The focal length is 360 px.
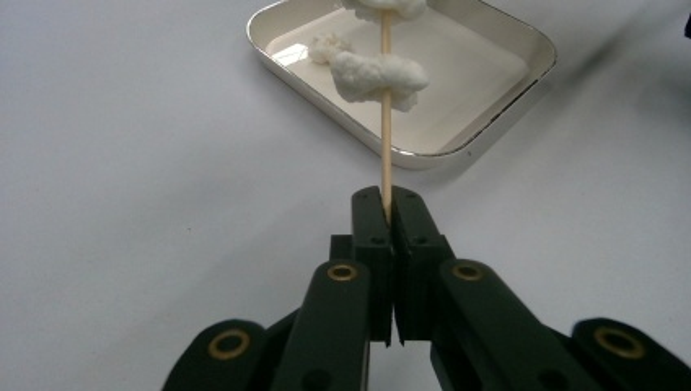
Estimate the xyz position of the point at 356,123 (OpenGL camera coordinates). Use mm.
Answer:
(5, 35, -169)

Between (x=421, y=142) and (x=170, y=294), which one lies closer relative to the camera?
(x=170, y=294)

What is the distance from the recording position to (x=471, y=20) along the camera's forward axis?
0.25 metres

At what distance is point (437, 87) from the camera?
0.702 ft

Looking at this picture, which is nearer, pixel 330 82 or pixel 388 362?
pixel 388 362

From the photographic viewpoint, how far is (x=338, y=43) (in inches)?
8.37

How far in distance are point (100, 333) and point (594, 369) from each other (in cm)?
14.9

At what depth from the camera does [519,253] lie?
15.8 centimetres

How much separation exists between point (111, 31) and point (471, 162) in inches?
9.28

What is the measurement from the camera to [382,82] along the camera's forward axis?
0.10 metres

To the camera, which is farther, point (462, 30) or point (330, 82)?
point (462, 30)

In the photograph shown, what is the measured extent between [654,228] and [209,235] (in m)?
0.21

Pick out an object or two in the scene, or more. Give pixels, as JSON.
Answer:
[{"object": "thin wooden skewer", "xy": [385, 147]}]

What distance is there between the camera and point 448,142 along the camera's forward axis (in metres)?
0.19

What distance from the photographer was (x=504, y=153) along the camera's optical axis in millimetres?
190

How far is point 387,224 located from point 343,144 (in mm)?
100

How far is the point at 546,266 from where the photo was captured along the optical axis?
6.10 inches

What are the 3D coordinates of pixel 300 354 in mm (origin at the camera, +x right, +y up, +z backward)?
(-7, -23, -51)
